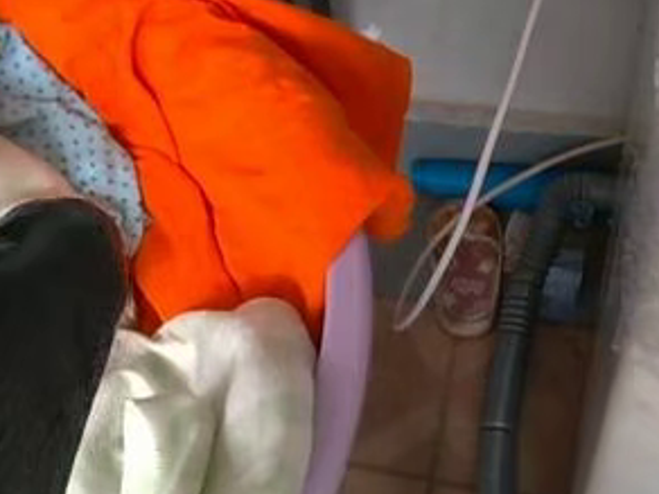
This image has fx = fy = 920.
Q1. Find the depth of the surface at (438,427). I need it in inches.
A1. 34.9 in

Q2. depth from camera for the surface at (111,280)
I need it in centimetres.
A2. 10.4 cm

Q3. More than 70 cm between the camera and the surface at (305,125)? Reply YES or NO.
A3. NO

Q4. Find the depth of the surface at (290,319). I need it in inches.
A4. 11.2 in

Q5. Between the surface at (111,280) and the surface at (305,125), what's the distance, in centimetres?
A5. 21.5 cm

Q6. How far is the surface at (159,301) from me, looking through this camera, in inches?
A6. 13.2 in

